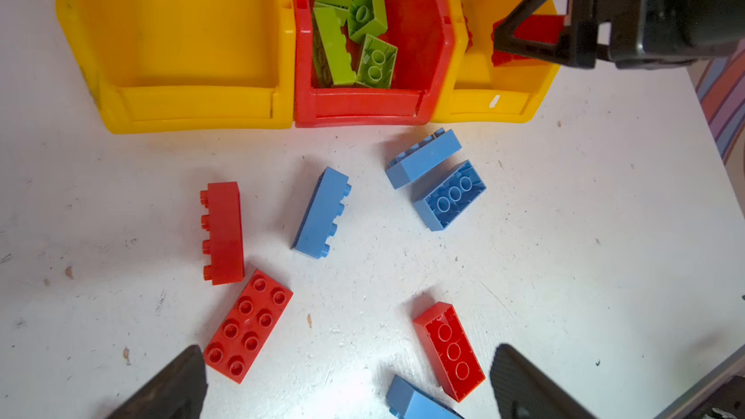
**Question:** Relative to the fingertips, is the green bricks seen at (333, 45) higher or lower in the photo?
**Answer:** Higher

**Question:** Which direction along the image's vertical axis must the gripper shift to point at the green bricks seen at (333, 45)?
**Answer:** Up

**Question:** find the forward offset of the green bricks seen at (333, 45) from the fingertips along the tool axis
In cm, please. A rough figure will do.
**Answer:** 21 centimeters

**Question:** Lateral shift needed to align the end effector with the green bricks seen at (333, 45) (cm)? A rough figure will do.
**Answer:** Left 1 centimeter

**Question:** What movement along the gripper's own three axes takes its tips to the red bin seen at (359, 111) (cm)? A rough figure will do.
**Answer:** Right 1 centimeter / up 4 centimeters / forward 18 centimeters

